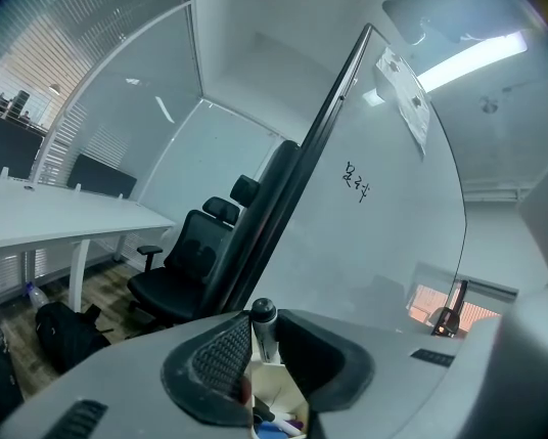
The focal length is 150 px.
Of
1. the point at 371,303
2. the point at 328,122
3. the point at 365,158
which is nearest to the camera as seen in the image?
the point at 328,122

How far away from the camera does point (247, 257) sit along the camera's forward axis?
0.395ft

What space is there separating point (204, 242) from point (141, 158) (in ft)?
3.619

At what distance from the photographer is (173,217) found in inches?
60.82

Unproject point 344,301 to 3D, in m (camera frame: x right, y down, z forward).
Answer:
(0.093, 0.105, 0.177)

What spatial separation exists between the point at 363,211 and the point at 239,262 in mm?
156

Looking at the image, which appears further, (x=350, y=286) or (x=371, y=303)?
(x=371, y=303)

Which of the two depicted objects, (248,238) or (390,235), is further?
(390,235)

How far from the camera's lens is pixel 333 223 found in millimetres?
161

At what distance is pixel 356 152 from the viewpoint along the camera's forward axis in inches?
6.68

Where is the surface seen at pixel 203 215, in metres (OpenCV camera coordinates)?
(-0.586, -0.042, 1.226)

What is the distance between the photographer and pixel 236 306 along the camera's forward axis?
0.124 m

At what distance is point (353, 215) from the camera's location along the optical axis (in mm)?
171

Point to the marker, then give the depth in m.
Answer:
(265,326), 0.090 m

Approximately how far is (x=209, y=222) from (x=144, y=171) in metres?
1.016

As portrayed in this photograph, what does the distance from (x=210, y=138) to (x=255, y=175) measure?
2.308ft

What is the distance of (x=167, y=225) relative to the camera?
1.317 metres

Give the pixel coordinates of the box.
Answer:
(282,396)

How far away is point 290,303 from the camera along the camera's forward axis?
0.148m
